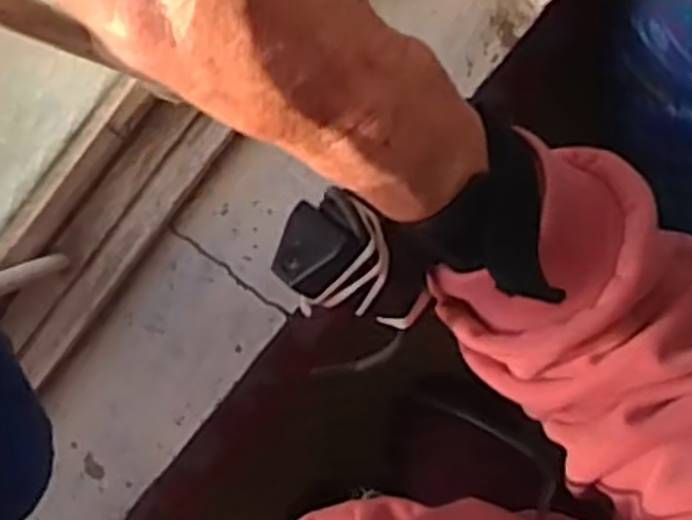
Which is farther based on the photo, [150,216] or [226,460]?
[226,460]

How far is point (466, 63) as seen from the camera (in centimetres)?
67.1

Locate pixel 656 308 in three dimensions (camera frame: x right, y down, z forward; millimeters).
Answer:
(118, 19, 337)

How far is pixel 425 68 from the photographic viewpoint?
11.56 inches

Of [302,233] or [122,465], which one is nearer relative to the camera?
[302,233]

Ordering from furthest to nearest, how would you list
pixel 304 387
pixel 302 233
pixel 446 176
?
pixel 304 387 > pixel 302 233 > pixel 446 176

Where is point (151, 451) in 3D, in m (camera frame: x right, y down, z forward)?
(-0.160, 0.158, 0.708)

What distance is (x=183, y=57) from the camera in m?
0.260

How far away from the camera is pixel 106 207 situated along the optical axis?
652 millimetres

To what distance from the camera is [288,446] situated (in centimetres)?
100.5

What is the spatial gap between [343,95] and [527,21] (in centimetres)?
43.8

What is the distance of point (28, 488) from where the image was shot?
397 millimetres

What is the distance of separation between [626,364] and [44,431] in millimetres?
262

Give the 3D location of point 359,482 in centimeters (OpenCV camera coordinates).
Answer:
(1.6, 26.0, 101.0)

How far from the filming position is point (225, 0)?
245mm

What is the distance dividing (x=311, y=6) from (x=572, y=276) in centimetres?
13.9

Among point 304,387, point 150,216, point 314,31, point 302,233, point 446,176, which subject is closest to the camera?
point 314,31

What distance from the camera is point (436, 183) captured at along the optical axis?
0.295 metres

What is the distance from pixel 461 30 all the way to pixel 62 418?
434mm

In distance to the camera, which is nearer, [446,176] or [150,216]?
[446,176]

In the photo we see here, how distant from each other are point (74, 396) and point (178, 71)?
49.0cm

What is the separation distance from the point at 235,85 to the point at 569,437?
21.4 cm

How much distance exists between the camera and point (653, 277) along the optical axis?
1.095 feet
